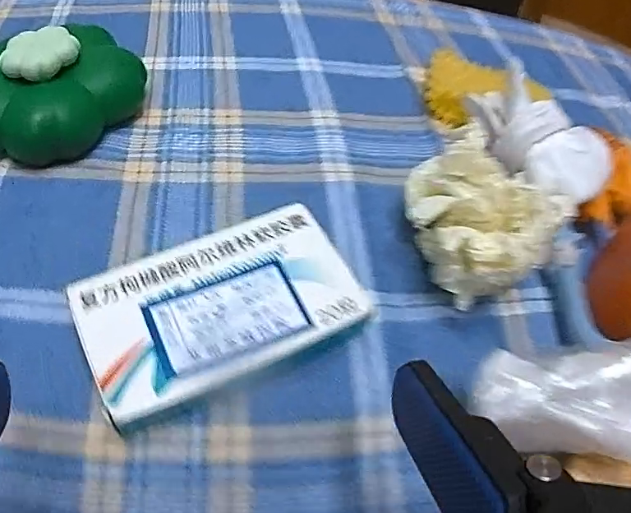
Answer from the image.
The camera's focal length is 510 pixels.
For this image, determine the depth of the spot at pixel (473, 6).
=> 1.597 meters
Which is farther from the spot the photo was taken from, the spot at pixel (220, 307) or the spot at pixel (84, 173)?
=> the spot at pixel (84, 173)
Let me know the depth of the spot at pixel (108, 333).
=> 0.140 meters
So is the spot at pixel (112, 321) further from the camera than 0.2 meters, would you say?
=> nope
camera to the spot at pixel (338, 140) longer than camera to the spot at pixel (426, 274)?
=> yep
What is the Euclidean distance between the spot at pixel (338, 140) and the spot at pixel (473, 6)?
=> 1.694 meters
Determine the distance from the spot at pixel (108, 333) to the spot at pixel (426, 274).
=> 0.121 meters
Taking depth into account, what's the distance between the spot at pixel (112, 321) and the spot at pixel (220, 307)?
=> 0.033 meters
